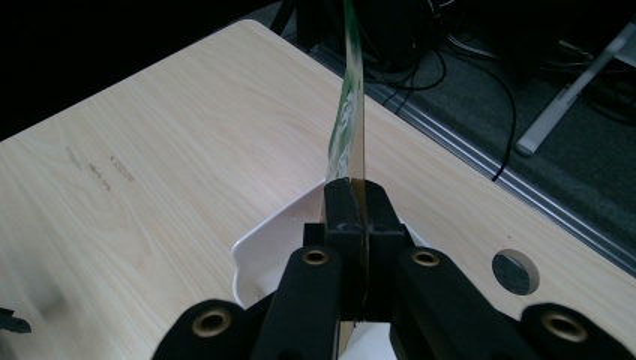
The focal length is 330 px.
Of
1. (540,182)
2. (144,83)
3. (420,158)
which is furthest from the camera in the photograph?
(540,182)

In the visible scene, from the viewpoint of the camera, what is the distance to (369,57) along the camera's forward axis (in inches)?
57.82

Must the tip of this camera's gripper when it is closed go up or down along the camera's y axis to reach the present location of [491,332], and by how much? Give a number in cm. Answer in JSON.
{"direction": "down", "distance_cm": 1.7}

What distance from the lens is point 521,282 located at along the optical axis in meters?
0.35

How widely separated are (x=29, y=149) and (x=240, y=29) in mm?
344

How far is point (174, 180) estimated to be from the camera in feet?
1.28

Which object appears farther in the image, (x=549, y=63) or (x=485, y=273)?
(x=549, y=63)

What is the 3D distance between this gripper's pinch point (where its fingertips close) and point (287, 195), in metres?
0.28

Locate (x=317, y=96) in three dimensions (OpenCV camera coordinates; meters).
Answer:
(0.000, -0.119, 0.467)

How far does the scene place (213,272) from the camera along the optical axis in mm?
335

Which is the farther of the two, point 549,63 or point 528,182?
point 549,63

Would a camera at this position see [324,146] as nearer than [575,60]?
Yes

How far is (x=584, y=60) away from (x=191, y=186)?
5.781ft

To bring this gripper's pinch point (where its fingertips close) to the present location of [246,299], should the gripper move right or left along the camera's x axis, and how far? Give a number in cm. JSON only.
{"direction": "left", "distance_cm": 7.3}

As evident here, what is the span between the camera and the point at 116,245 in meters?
0.35

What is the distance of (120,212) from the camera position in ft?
1.20

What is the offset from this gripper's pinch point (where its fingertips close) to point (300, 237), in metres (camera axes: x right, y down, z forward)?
(-0.026, 0.052, 0.219)

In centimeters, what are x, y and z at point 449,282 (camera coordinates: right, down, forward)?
(2.5, 2.0, 6.2)

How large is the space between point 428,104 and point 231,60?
1059 mm

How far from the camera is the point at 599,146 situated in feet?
4.16

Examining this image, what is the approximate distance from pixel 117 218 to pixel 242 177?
144 mm

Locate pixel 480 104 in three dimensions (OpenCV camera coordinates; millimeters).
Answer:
(687, -318, 1367)

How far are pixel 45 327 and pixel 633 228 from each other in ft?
5.05

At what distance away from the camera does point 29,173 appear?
389 millimetres

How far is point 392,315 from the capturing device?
0.250 feet

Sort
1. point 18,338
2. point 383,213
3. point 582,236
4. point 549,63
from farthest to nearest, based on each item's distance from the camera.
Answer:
point 549,63
point 582,236
point 18,338
point 383,213

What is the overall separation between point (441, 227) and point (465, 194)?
57 mm
